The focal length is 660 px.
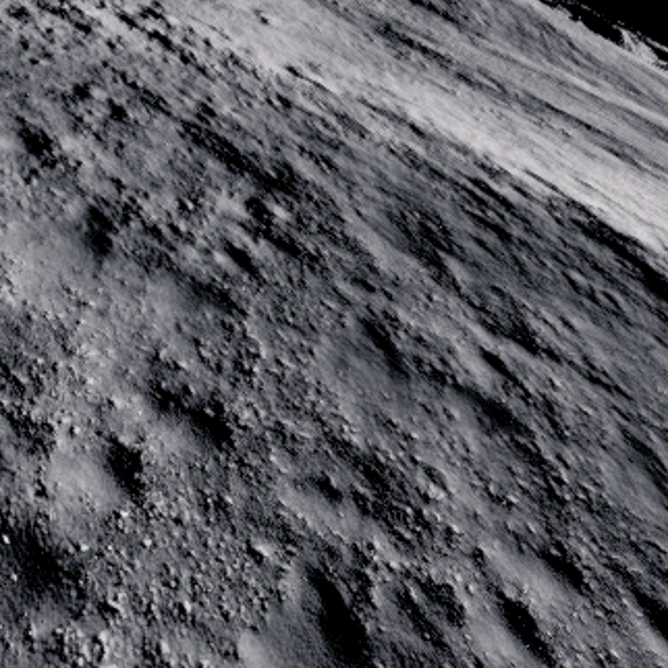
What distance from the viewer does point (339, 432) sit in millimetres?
7686

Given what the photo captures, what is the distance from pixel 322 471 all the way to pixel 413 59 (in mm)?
29077

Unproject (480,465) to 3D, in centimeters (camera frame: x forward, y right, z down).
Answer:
(820, 176, 155)

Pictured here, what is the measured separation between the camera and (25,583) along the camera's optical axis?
519cm

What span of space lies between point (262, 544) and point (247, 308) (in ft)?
11.1

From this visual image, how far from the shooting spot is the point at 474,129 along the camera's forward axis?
886 inches

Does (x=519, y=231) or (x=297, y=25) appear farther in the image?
(x=297, y=25)

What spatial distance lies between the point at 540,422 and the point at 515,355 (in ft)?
4.77

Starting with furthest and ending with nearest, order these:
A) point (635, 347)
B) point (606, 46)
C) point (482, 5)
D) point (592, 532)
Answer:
point (606, 46), point (482, 5), point (635, 347), point (592, 532)

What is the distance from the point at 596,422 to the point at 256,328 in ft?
16.9

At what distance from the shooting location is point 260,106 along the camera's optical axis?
15.5m

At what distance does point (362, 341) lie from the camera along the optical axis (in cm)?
913

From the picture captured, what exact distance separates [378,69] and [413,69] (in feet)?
12.4

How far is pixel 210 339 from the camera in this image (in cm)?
802

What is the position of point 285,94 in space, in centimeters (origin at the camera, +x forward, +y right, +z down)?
(1721, -130, -645)

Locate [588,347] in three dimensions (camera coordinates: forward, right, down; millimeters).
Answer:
(11583, 4396, 176)

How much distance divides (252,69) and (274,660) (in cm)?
1639

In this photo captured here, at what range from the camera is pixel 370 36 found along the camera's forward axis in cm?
3239

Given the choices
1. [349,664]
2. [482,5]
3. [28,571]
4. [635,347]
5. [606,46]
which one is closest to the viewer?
[28,571]

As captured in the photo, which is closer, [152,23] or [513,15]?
[152,23]

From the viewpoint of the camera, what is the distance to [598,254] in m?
15.5

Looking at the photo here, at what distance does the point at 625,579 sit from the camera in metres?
7.72
